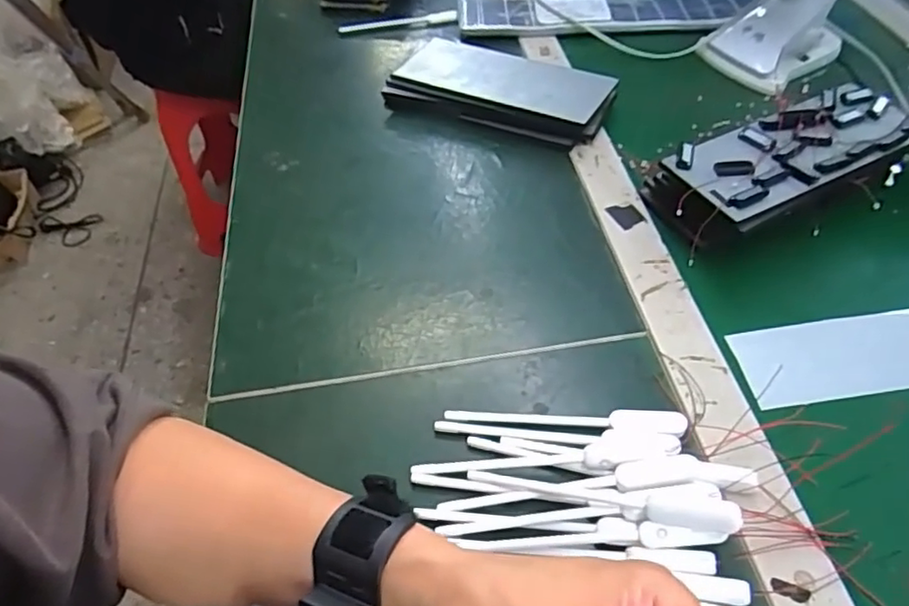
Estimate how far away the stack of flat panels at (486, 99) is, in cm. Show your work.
Edge pixels: (394, 68), (603, 116)
True size ~ 20.7 cm
Size in the image = sqrt((603 - 394)**2 + (116 - 68)**2) = 214 px
Focal length ~ 630 px
Distance from the camera = focal length * true size / size in the image = 630 * 20.7 / 214 = 60.9 cm
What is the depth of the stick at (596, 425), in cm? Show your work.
Edge pixels: (444, 411), (688, 425)
True size ~ 15.0 cm
Size in the image = sqrt((688 - 444)**2 + (425 - 411)**2) = 244 px
Distance from the camera = focal length * true size / size in the image = 630 * 15.0 / 244 = 38.7 cm
